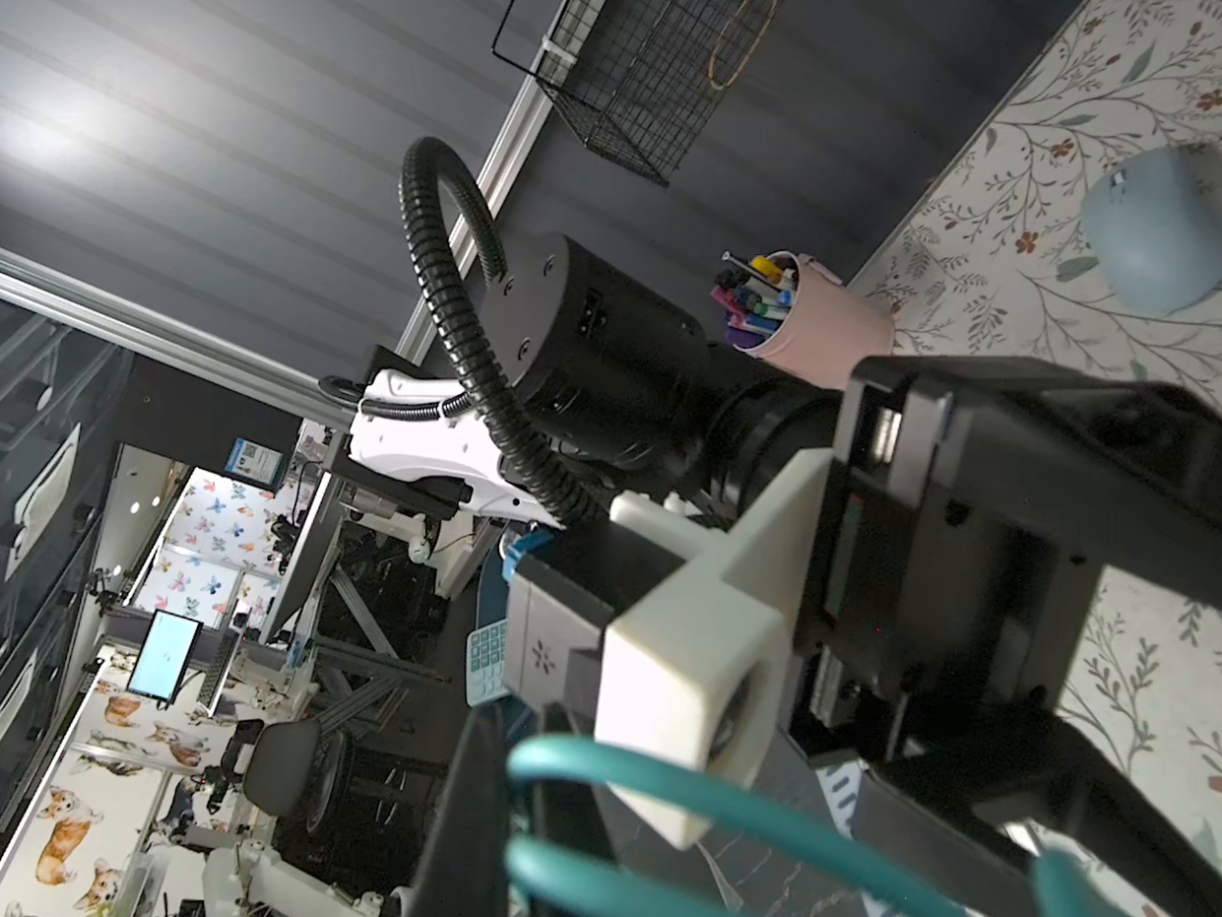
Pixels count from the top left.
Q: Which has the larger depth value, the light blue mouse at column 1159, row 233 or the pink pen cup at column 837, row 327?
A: the pink pen cup
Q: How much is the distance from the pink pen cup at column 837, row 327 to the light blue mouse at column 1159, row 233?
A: 22.2 cm
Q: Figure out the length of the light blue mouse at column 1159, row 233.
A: 9.6 cm
